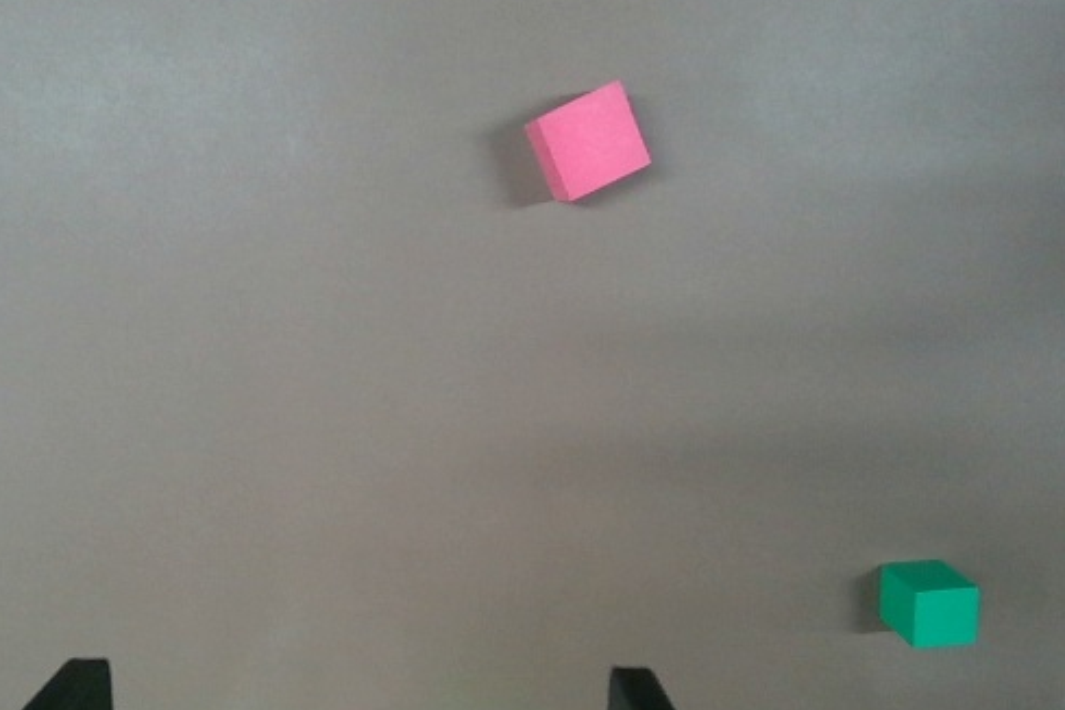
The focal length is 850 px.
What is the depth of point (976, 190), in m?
0.623
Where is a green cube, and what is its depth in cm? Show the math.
Location: (926, 597)
Endpoints: (929, 560), (929, 645)
Apparent span = 645 − 560 = 85 px
Real span ≈ 7.0 cm
Distance = focal length × real span / apparent span = 850 × 7.0 / 85 = 70.0 cm
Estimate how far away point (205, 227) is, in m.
0.630
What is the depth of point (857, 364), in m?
0.654
